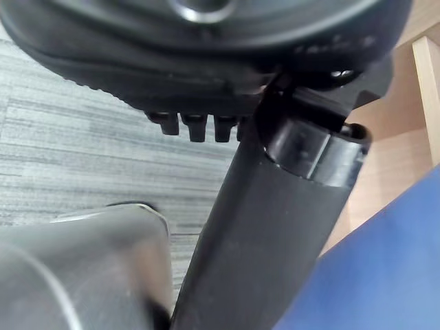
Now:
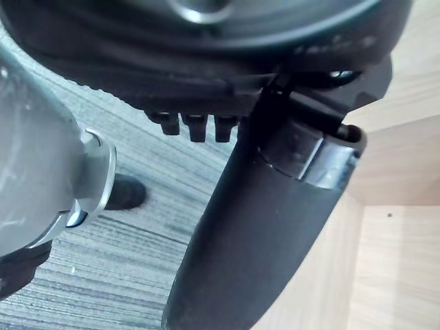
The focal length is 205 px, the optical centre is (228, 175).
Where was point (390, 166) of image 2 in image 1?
hidden
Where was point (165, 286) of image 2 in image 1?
hidden
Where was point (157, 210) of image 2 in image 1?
[168, 216]
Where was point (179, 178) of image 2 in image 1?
[176, 186]
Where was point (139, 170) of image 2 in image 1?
[143, 191]
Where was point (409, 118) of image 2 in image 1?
hidden
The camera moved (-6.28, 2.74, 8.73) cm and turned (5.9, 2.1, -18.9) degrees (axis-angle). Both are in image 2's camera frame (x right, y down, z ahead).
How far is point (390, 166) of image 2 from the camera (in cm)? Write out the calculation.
In image 1: hidden, so can't triangulate
Depth by eye ~ 43.5 cm
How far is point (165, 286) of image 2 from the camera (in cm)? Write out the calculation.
In image 1: hidden, so can't triangulate
Depth by eye ~ 43.3 cm
